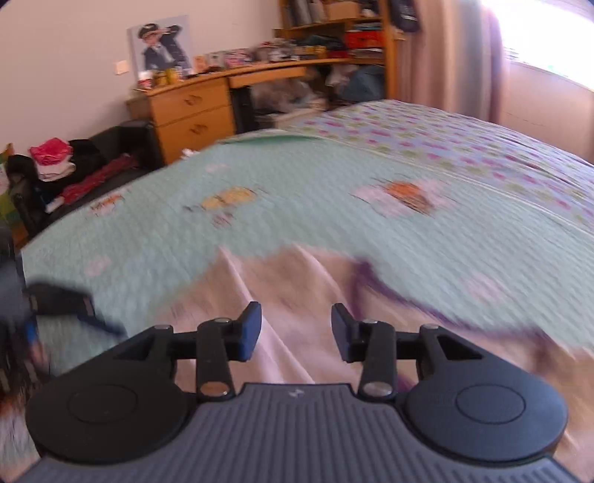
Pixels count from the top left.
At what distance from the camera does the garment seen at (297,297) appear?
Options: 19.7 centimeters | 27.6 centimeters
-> 27.6 centimeters
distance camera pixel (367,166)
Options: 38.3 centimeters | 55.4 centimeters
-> 55.4 centimeters
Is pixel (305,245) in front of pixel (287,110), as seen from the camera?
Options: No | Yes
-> Yes
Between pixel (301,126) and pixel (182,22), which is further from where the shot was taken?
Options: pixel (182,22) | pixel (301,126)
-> pixel (182,22)
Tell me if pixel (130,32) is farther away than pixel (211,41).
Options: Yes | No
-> No
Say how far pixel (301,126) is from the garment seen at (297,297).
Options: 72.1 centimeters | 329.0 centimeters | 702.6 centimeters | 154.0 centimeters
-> 72.1 centimeters
